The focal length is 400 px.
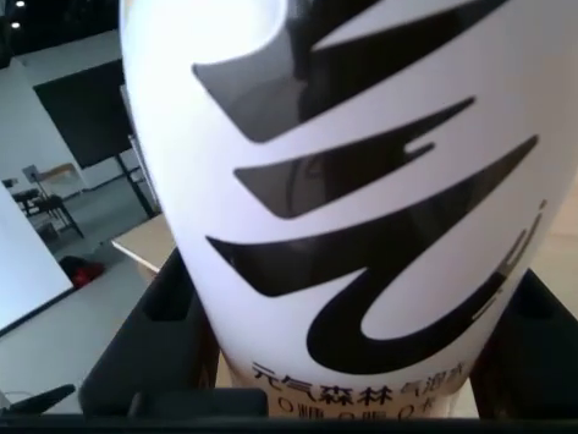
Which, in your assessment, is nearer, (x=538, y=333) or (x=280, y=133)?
(x=280, y=133)

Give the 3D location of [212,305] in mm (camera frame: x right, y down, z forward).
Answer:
(-14, 16, 73)

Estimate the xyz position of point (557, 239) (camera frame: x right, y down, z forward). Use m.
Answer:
(0.289, 0.024, 0.414)

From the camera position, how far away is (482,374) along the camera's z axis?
8.4cm

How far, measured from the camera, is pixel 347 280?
5.6 centimetres

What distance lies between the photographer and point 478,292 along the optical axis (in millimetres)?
61

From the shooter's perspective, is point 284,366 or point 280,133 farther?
point 284,366

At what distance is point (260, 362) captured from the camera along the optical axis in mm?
73

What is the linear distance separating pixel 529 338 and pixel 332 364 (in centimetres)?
3.9

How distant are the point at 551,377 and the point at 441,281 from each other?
0.031 meters

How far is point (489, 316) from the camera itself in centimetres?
6.7

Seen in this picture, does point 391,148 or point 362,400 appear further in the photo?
point 362,400

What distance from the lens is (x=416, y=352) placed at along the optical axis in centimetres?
6.6

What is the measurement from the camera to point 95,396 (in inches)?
2.59

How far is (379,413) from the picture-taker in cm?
7.6

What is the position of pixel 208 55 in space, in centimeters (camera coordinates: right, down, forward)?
(-0.9, -1.8, 4.6)

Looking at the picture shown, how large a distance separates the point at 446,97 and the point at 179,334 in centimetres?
6.3

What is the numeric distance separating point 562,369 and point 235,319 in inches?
2.29

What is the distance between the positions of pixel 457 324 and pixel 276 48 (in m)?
0.051

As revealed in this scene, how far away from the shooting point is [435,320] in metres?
0.062
